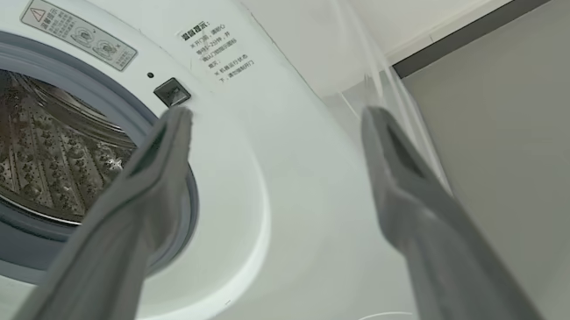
Q1. What's farther from the viewpoint: pixel (335,44) or pixel (54,236)?
A1. Pixel (54,236).

Q2. What's farther from the viewpoint: pixel (134,79) or pixel (110,139)?
A2. Pixel (110,139).

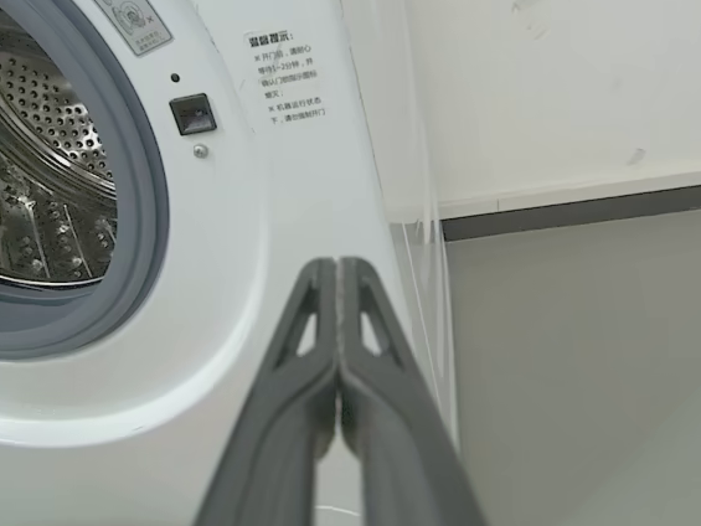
Q3. What's farther from the viewpoint: pixel (493,458) or pixel (352,1)?
A3. Pixel (493,458).

Q4. What's farther from the viewpoint: pixel (77,417) or pixel (19,227)?
A4. Pixel (19,227).

